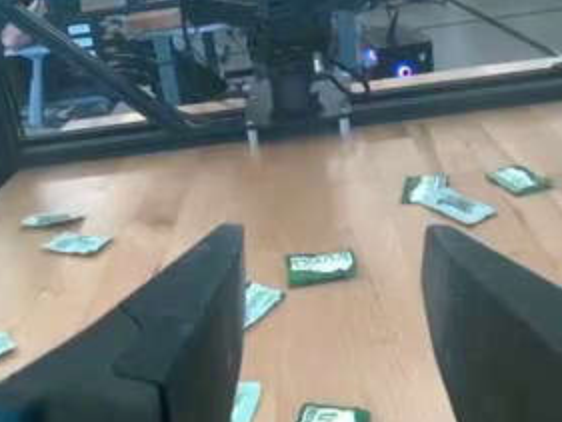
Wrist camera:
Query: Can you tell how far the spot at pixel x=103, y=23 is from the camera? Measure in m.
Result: 1.378 m
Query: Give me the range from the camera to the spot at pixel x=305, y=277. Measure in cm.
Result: 46.7 cm
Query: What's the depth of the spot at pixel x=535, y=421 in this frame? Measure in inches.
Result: 2.9 in
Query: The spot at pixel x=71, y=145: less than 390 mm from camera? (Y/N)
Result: N
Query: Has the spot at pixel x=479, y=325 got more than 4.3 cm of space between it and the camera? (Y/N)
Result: Y
